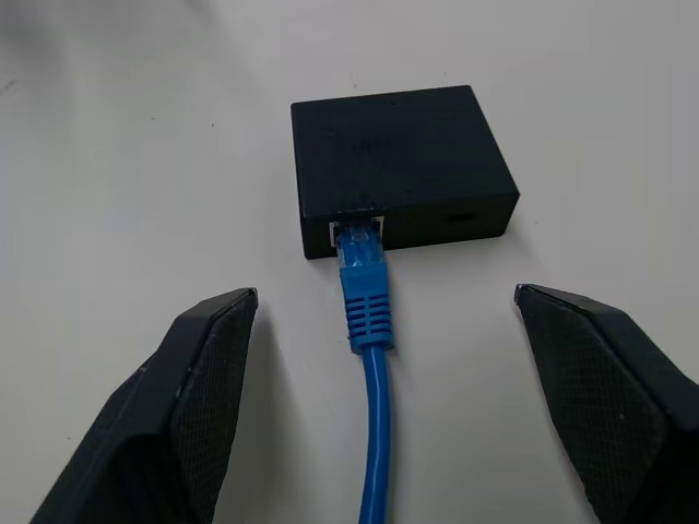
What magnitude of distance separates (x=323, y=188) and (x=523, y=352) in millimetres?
64

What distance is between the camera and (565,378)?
0.261ft

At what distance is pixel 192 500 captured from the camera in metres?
0.063

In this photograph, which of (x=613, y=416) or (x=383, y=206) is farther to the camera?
(x=383, y=206)

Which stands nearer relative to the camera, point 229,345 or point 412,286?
point 229,345

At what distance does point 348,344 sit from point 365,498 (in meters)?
0.034

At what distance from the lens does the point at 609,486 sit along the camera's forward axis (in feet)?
0.218

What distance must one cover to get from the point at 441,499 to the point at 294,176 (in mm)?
97

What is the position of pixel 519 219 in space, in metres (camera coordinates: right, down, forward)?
(0.052, -0.012, 0.127)

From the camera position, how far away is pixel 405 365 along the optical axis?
10.4 centimetres

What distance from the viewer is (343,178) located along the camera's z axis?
11.1cm

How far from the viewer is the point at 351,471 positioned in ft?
0.298

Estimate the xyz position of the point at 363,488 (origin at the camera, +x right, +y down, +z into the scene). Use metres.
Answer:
(0.004, 0.046, 0.087)

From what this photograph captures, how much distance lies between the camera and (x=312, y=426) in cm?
9.6

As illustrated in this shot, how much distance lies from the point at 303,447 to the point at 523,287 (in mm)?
62

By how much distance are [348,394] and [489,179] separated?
6.4 centimetres

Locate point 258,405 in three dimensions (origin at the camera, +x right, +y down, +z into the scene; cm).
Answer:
(-2.0, 3.3, 9.8)

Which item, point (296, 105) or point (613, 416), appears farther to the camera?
point (296, 105)

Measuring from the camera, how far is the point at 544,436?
9.4cm

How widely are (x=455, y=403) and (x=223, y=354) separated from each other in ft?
0.180

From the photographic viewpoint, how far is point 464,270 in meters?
0.118
